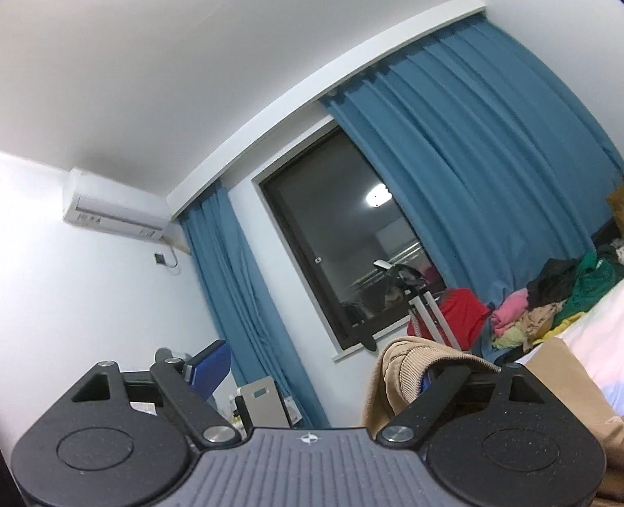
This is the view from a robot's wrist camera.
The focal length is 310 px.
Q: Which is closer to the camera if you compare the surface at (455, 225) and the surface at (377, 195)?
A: It's the surface at (455, 225).
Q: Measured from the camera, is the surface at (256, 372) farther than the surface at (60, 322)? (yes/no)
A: Yes.
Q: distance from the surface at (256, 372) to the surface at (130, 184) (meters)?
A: I get 1.78 meters.
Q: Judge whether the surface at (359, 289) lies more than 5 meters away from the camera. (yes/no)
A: No.
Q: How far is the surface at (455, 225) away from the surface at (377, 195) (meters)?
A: Roughly 0.64 meters.
